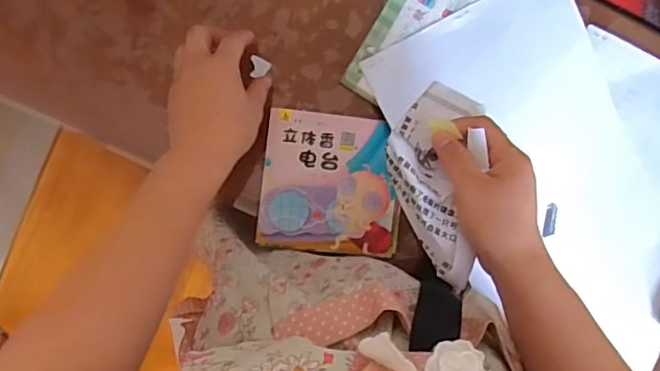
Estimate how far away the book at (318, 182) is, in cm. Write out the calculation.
Edge pixels: (329, 113), (329, 252)
Real size ≈ 13.1 cm
Size in pixels = 252 - 113 = 139 px
Focal length ≈ 540 px
Depth = focal length × real size / size in pixels = 540 × 13.1 / 139 = 50.9 cm
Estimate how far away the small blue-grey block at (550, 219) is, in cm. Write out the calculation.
Edge pixels: (552, 202), (548, 236)
Real size ≈ 3.4 cm
Size in pixels = √((552 - 548)² + (236 - 202)²) = 34 px
Depth = focal length × real size / size in pixels = 540 × 3.4 / 34 = 54.0 cm
